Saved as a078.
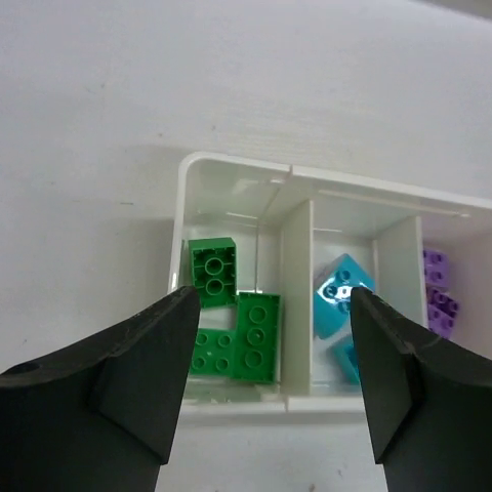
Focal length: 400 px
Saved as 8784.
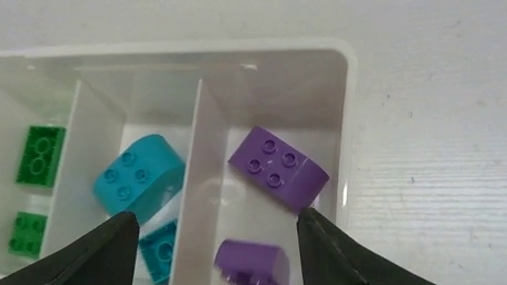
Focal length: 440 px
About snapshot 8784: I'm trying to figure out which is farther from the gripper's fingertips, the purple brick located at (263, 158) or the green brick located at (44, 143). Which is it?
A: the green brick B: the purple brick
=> A
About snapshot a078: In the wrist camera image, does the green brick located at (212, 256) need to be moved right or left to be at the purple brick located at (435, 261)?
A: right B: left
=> A
